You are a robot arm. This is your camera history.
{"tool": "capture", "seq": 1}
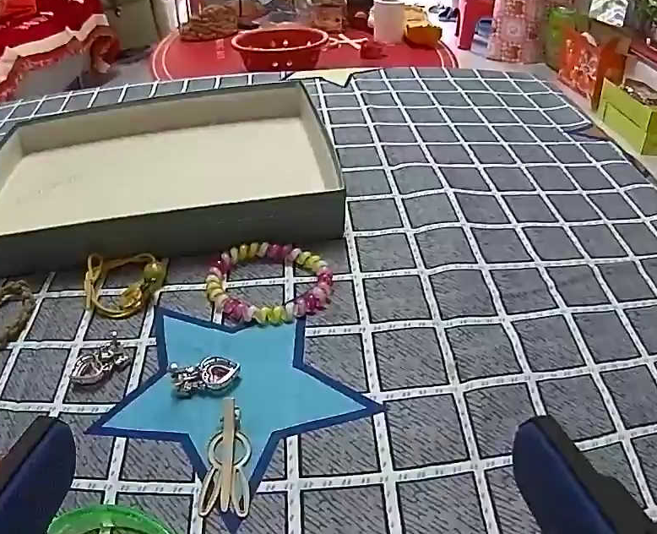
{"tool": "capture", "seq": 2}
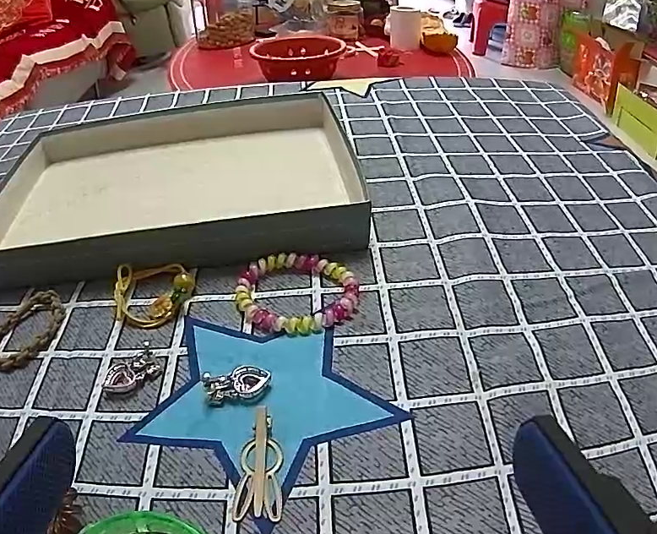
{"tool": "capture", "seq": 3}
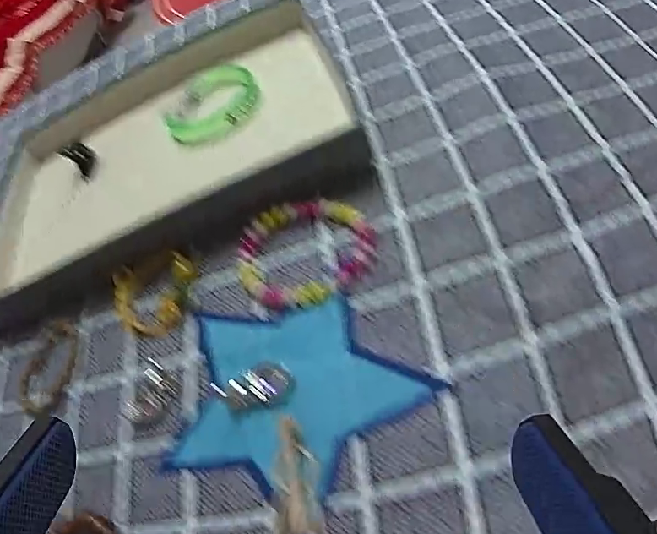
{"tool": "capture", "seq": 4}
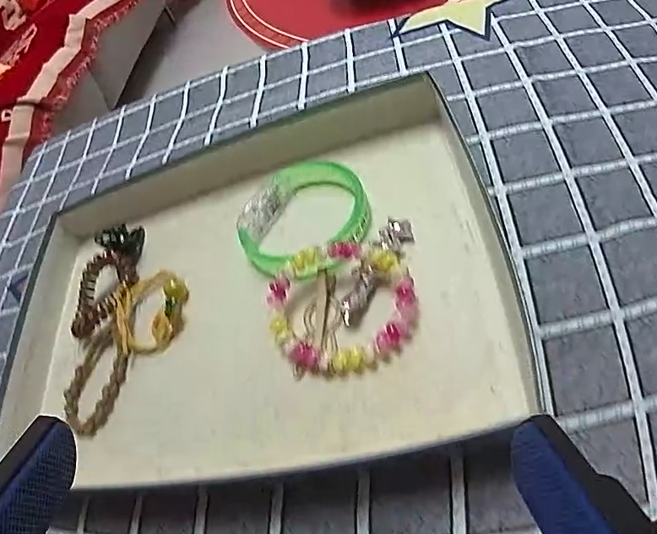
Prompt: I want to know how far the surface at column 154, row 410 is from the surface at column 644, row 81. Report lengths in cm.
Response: 35.1 centimeters

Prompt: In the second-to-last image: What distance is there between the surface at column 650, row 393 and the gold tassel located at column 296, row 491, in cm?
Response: 14.5 centimeters

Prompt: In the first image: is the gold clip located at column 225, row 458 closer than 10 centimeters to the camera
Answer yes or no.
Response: no

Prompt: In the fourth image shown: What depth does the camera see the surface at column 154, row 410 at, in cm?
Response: 25.7 centimeters

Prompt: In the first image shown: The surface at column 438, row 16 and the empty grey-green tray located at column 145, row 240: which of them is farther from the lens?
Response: the surface at column 438, row 16

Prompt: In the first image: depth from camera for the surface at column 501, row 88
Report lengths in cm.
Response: 56.1 centimeters

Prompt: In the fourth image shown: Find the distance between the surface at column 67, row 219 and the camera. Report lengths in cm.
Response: 35.6 centimeters

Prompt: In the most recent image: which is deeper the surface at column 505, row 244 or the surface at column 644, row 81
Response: the surface at column 644, row 81

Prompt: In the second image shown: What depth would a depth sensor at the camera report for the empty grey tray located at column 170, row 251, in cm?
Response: 31.6 centimeters

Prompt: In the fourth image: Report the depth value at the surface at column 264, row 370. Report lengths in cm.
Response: 24.9 centimeters

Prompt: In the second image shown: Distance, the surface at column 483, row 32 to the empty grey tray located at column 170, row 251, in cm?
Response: 279.6 centimeters

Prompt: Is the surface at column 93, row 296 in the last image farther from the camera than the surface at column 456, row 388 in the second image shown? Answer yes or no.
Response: yes

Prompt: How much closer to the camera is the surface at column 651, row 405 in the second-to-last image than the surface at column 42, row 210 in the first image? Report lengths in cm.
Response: 19.5 centimeters

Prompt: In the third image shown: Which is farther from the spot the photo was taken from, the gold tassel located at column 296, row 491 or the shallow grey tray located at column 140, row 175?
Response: the shallow grey tray

